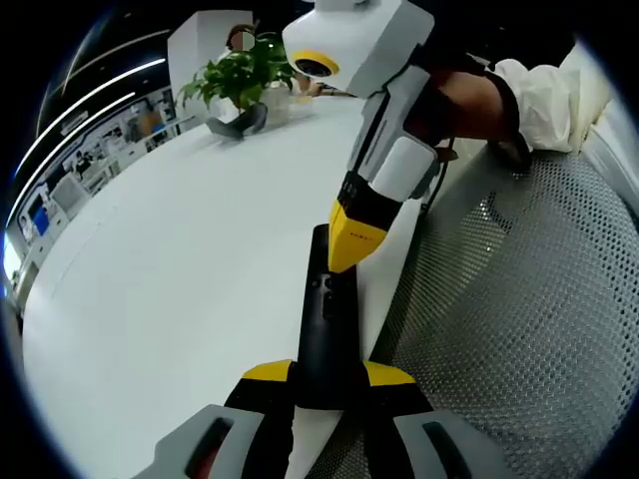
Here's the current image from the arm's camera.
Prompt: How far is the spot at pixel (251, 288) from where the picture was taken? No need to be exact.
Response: ~16 cm.

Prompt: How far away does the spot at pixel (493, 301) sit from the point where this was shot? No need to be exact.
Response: ~10 cm.

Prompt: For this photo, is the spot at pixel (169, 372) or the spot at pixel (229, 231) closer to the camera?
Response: The spot at pixel (169, 372).

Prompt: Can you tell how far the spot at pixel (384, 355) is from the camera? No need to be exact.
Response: ~13 cm.

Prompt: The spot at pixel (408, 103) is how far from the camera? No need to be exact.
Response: ~7 cm.

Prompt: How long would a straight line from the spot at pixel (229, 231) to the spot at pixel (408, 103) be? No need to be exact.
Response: ~21 cm.

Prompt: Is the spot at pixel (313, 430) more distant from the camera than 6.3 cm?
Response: Yes.

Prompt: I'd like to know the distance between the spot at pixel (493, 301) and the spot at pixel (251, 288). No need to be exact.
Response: ~18 cm.

